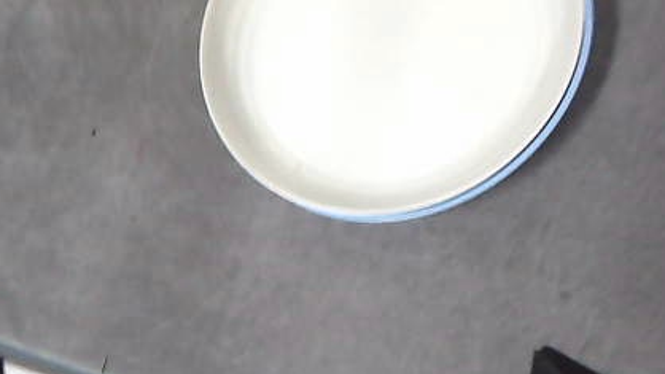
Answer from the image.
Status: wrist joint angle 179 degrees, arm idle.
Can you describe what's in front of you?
I'm looking at a mottled grey surface with a round white dish that has a light blue outer side, partly cut off at the top of the view. The inside of the dish is very bright and looks empty. There are small dark shapes at the bottom corners, and a pale strip at the lower left.
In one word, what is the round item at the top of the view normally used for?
Serving
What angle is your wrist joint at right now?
179 degrees
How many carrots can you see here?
None, there are no carrots in view.
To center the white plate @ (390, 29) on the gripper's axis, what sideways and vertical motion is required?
69 mm to the right and 15 mm up
